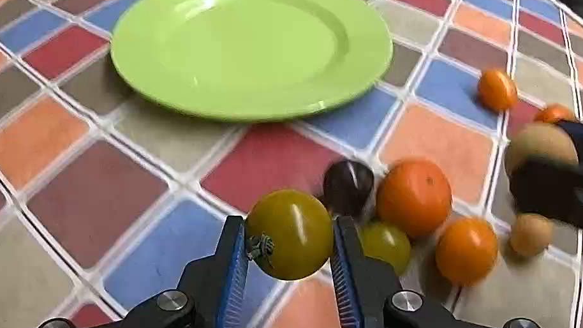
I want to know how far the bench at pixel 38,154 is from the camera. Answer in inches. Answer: About 8.5 in.
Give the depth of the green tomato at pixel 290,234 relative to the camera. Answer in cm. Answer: About 10.7 cm.
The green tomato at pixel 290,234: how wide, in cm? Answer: About 2.5 cm.
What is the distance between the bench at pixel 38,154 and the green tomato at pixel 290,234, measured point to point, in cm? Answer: About 19.5 cm.
